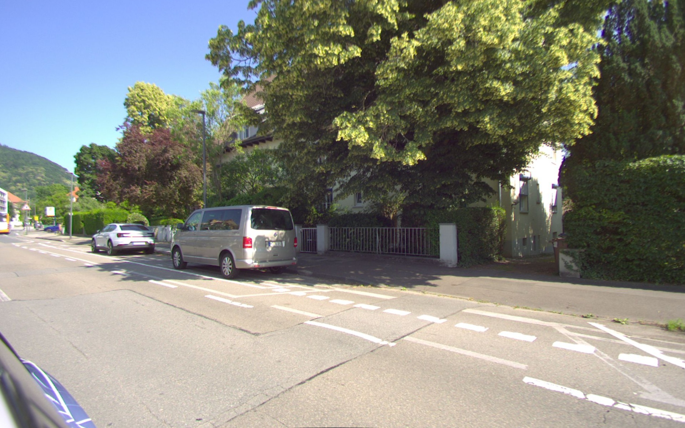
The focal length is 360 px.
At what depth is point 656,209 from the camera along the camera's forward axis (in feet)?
24.2

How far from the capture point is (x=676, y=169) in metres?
7.12

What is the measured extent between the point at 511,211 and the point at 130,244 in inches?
658

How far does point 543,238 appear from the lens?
751 inches

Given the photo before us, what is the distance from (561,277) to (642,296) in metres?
1.90

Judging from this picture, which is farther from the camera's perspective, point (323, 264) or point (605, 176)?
point (323, 264)

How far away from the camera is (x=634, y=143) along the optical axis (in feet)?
25.8

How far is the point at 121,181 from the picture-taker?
2531 cm

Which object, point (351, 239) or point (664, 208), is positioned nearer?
point (664, 208)

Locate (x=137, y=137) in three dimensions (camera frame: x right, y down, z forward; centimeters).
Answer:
(-1418, -522, 2533)

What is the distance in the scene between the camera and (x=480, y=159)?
1115 centimetres

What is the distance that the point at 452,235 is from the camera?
10.5 m

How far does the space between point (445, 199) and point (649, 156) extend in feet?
15.4

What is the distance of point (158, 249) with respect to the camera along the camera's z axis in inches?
817

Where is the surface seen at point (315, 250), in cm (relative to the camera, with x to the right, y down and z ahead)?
(-105, 178, 1722)

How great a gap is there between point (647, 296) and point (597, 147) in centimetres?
342

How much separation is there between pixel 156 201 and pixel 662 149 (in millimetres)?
25612

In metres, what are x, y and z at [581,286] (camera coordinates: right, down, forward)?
(5.25, 1.54, 7.66)

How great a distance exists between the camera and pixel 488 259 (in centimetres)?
1213

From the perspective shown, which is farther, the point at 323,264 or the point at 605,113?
the point at 323,264

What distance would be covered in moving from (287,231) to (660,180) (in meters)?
8.49

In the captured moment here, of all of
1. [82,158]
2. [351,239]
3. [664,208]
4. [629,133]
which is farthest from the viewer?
[82,158]

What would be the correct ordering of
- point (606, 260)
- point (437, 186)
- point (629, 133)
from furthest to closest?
point (437, 186) → point (606, 260) → point (629, 133)
